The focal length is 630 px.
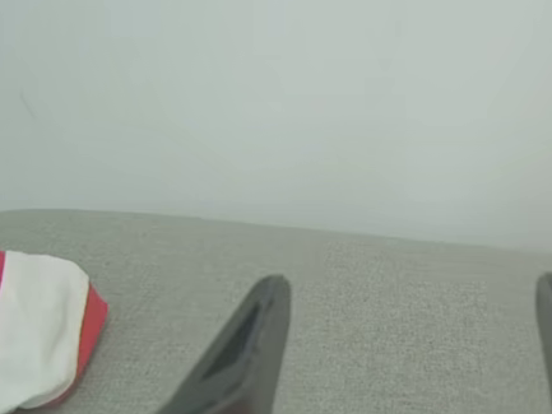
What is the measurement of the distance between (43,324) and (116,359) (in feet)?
0.12

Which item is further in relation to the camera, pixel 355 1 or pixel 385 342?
pixel 355 1

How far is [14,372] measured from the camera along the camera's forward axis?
27.1cm

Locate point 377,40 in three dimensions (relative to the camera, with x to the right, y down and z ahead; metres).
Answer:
(0.088, -0.141, 0.534)

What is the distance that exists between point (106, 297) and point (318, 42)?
11.54 inches

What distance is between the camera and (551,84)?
51.7cm

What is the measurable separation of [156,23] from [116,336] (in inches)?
12.72

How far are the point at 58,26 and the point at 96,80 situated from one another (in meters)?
0.05

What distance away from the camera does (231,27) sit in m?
0.56

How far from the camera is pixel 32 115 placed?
0.62m

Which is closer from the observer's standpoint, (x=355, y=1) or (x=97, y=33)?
(x=355, y=1)

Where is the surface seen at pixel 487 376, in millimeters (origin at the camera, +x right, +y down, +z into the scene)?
(103, 83, 282)

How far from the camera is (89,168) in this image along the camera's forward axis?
2.066ft

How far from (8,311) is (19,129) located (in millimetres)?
370

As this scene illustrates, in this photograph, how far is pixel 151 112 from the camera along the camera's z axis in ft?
1.96

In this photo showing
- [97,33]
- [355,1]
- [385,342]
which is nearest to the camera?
[385,342]

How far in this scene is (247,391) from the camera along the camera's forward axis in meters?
0.08

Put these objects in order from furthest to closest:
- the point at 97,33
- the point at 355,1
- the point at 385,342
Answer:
the point at 97,33
the point at 355,1
the point at 385,342

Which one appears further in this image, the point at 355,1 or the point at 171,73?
the point at 171,73

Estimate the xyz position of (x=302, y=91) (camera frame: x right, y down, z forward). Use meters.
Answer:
(0.027, -0.101, 0.564)

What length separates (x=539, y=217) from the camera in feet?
1.85

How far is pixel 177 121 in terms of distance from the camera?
0.60m

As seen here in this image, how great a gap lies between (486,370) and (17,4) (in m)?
0.50
